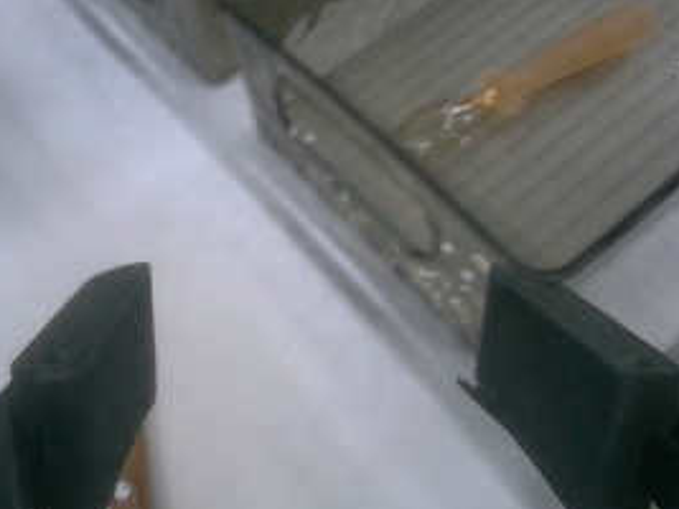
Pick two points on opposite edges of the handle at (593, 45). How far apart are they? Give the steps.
Real size ~ 8.1 cm
Edge pixels: (489, 102), (652, 14)
Size in pixels = sqrt((652 - 489)**2 + (102 - 14)**2) = 185 px
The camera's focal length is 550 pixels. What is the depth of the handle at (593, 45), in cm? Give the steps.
Depth = focal length * real size / size in pixels = 550 * 8.1 / 185 = 24.1 cm
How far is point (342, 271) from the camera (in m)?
0.228
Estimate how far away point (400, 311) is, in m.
0.217
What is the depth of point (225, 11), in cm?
19.6
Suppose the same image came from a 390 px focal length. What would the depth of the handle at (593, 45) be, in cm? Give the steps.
Depth = focal length * real size / size in pixels = 390 * 8.1 / 185 = 17.1 cm
